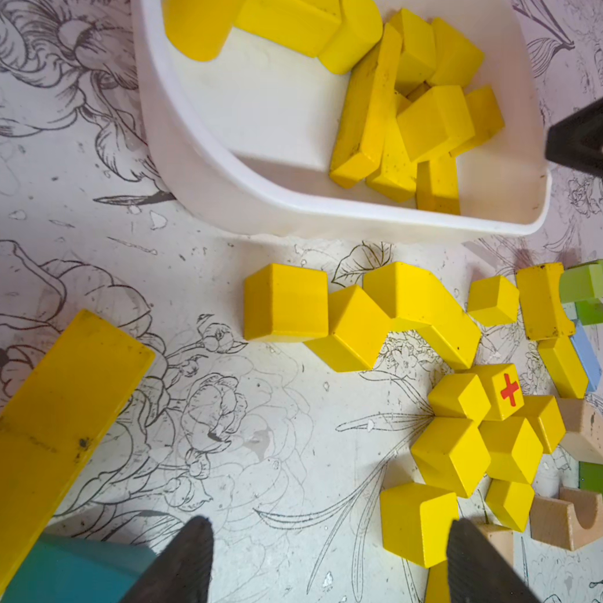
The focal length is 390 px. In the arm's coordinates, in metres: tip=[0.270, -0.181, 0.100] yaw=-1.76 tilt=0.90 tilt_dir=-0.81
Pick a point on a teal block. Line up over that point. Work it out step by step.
Teal block: at (61, 592)
Going straight down, the gripper lands at: (207, 486)
Gap right in the picture ≈ -0.049 m
Gap up in the picture ≈ -0.024 m
Picture right, in the arm's axes = (cos(yaw), sin(yaw)) = (cos(-1.76), sin(-1.76)) = (-0.188, -0.982)
Picture up, in the arm's axes = (-sin(yaw), cos(yaw)) = (0.982, -0.188)
Move = gap right · picture right + gap up · picture up = -0.049 · (-0.188, -0.982) + (-0.024) · (0.982, -0.188) = (-0.014, 0.053) m
Goal = tip + move = (0.270, -0.181) + (-0.014, 0.053) = (0.256, -0.128) m
Length of the move = √((-0.014)² + 0.053²) = 0.055 m
Lined up already (within 0.02 m)? 0.055 ≥ 0.02, so no
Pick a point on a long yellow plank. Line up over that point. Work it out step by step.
Long yellow plank: at (7, 472)
Going straight down, the gripper lands at: (207, 486)
Gap right in the picture ≈ -0.069 m
Gap up in the picture ≈ 0.012 m
Picture right, in the arm's axes = (cos(yaw), sin(yaw)) = (cos(-1.76), sin(-1.76)) = (-0.188, -0.982)
Picture up, in the arm's axes = (-sin(yaw), cos(yaw)) = (0.982, -0.188)
Move = gap right · picture right + gap up · picture up = -0.069 · (-0.188, -0.982) + 0.012 · (0.982, -0.188) = (0.025, 0.066) m
Goal = tip + move = (0.270, -0.181) + (0.025, 0.066) = (0.295, -0.115) m
Length of the move = √(0.025² + 0.066²) = 0.071 m
Lined up already (within 0.02 m)? 0.071 ≥ 0.02, so no
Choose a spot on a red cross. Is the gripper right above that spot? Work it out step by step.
Red cross: at (507, 391)
Going straight down, the gripper lands at: (207, 486)
Gap right in the picture ≈ 0.184 m
Gap up in the picture ≈ 0.040 m
Picture right, in the arm's axes = (cos(yaw), sin(yaw)) = (cos(-1.76), sin(-1.76)) = (-0.188, -0.982)
Picture up, in the arm's axes = (-sin(yaw), cos(yaw)) = (0.982, -0.188)
Move = gap right · picture right + gap up · picture up = 0.184 · (-0.188, -0.982) + 0.040 · (0.982, -0.188) = (0.005, -0.188) m
Goal = tip + move = (0.270, -0.181) + (0.005, -0.188) = (0.275, -0.369) m
Length of the move = √(0.005² + (-0.188)²) = 0.188 m
Lined up (within 0.02 m)? 0.188 ≥ 0.02, so no
